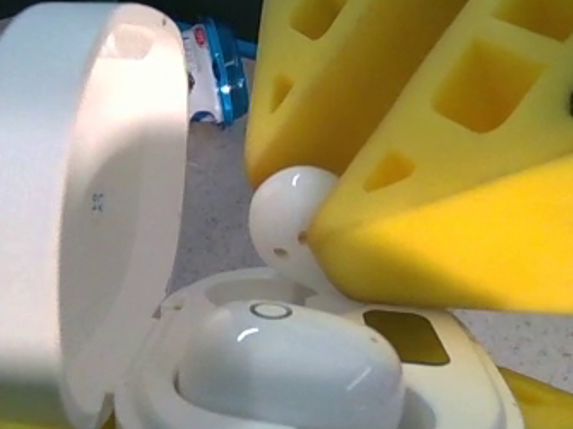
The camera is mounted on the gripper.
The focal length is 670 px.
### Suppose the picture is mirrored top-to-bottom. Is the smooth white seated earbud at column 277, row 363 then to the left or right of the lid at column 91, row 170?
right

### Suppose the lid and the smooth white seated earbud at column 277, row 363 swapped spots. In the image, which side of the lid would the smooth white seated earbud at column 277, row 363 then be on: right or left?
left

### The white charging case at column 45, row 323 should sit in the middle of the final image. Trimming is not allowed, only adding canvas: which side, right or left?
left

